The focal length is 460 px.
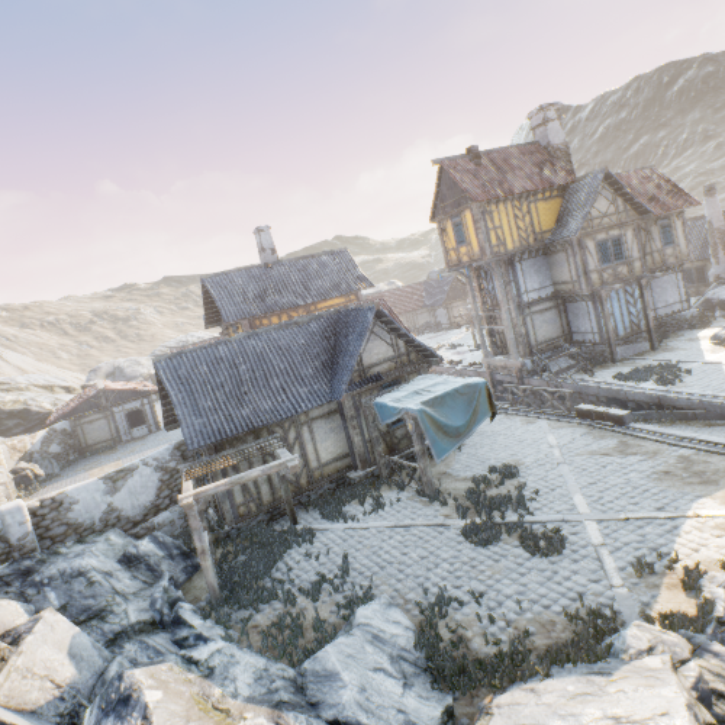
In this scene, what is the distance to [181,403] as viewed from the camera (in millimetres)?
15459

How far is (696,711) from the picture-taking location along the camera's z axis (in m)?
6.89

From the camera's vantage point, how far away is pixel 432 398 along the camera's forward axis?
1523cm

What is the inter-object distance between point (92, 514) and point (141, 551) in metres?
3.25

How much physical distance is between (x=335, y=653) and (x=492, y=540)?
5244 mm

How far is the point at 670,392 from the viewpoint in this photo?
19.4 metres

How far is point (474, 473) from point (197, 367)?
34.2 ft

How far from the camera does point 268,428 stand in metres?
16.3

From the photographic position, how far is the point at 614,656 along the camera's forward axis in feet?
27.2

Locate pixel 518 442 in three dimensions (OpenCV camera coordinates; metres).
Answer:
(5.81, 2.96, 18.16)

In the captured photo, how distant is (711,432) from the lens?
1689 centimetres

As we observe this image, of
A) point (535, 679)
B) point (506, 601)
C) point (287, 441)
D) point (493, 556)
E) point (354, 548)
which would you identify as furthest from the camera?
point (287, 441)

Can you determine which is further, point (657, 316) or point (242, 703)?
point (657, 316)

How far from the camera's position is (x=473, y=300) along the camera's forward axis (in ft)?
93.8

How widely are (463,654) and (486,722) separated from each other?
1.32 metres

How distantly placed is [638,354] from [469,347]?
49.3ft

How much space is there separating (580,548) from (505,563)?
176cm

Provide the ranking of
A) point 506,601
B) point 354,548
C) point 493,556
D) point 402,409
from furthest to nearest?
point 402,409
point 354,548
point 493,556
point 506,601

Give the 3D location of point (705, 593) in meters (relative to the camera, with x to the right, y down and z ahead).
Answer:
(6.31, 4.23, 9.33)

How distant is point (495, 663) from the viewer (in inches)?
342

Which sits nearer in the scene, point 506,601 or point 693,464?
point 506,601

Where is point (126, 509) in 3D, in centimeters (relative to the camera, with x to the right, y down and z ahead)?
(-842, 519, 1640)

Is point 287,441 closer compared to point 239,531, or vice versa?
point 239,531
